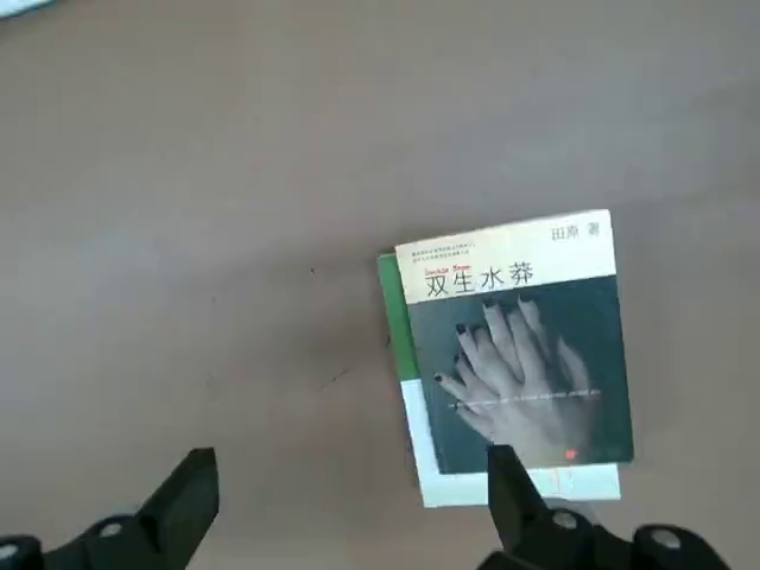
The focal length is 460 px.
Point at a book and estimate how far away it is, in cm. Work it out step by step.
Pixel: (539, 273)
Edge pixels: (401, 380), (622, 352)
Span in the image = √((622 − 401)² + (380 − 352)²) = 223 px
Physical span ≈ 18.3 cm
Depth = focal length × physical span / span in the image = 460 × 18.3 / 223 = 37.7 cm
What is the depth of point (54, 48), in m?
0.457
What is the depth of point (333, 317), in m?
0.457
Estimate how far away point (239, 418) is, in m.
0.493
